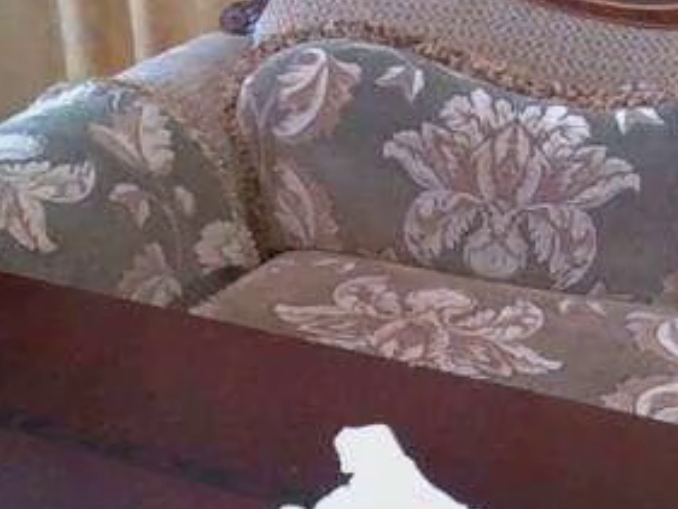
1. Camera-to-surface at <95, 186> range?
110.2 cm.
2. What is the depth value of the surface at <312, 372>?
30.1 cm.
3. Say the depth of the surface at <114, 322>.
33.1 cm.
4. Work out how far the surface at <92, 278> is from the camera's viewpoint.
103.9 cm.
